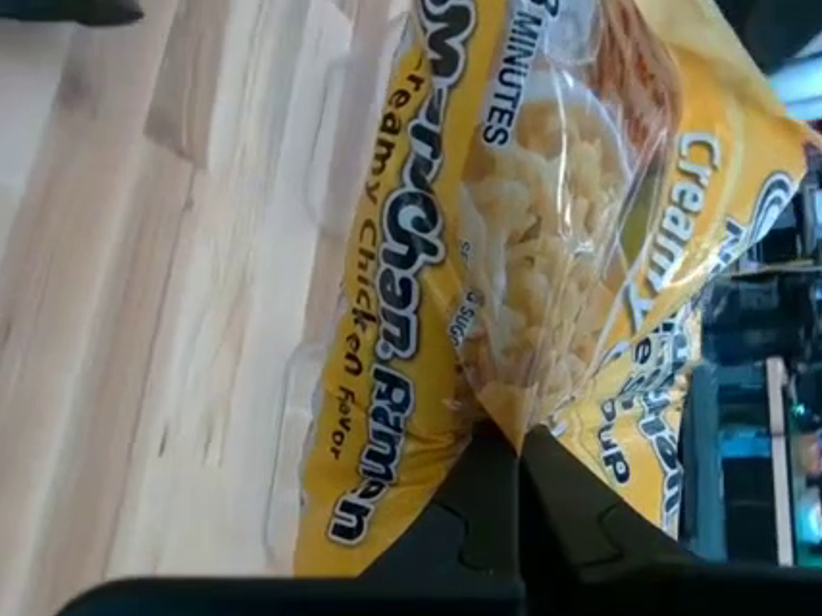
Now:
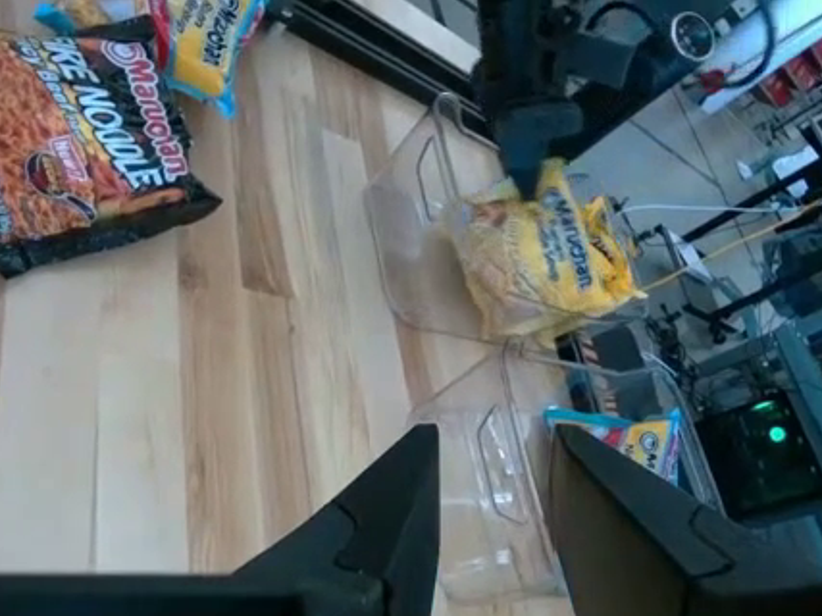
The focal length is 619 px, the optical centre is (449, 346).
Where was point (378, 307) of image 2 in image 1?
[305, 214]
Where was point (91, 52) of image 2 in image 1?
out of view
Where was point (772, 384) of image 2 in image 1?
hidden
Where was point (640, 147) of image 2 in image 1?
hidden
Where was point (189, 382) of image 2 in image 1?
[27, 223]
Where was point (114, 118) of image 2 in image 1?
out of view
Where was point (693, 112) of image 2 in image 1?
hidden
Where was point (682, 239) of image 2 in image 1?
hidden
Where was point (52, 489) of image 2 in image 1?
out of view
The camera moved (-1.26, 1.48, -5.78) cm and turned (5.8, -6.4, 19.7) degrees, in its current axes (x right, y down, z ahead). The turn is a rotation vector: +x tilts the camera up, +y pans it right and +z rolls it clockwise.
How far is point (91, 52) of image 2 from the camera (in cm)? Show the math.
Same point in image 1: out of view, so can't triangulate
Depth by eye ≈ 34.5 cm
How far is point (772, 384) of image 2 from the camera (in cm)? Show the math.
Same point in image 1: hidden, so can't triangulate
Depth by eye ≈ 300.5 cm
